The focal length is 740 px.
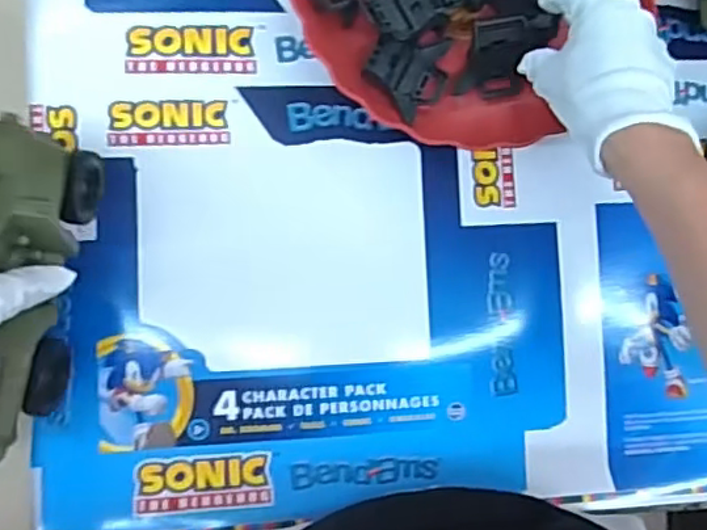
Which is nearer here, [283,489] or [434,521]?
[434,521]

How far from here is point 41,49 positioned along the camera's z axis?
50.6 centimetres

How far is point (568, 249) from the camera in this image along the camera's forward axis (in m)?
0.518

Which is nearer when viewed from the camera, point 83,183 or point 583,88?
point 583,88

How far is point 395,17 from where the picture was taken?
48.8 centimetres

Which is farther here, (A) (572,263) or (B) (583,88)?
(A) (572,263)

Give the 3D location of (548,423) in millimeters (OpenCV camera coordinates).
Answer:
(139, 111, 520)

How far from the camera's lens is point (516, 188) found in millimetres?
520

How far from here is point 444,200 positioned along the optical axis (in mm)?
521

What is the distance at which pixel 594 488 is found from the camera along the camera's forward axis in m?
0.522

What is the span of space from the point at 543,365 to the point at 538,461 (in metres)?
0.067

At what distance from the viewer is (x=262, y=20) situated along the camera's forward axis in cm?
51.6

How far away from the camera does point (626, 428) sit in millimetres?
520

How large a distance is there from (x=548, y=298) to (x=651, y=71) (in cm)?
18.0

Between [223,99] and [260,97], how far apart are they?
2.5 centimetres

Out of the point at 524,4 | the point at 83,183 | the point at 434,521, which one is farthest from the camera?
the point at 524,4

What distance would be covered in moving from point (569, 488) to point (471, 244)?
186mm

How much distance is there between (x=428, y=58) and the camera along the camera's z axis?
1.665 ft

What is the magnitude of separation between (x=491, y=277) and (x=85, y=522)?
12.29 inches

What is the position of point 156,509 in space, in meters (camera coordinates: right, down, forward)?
(-0.128, 0.160, 0.509)

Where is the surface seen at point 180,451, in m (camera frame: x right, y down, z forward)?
(-0.113, 0.124, 0.511)

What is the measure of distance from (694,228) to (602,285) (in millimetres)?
174

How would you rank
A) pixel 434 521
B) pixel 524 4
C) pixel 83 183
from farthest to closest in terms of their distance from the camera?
pixel 524 4
pixel 83 183
pixel 434 521
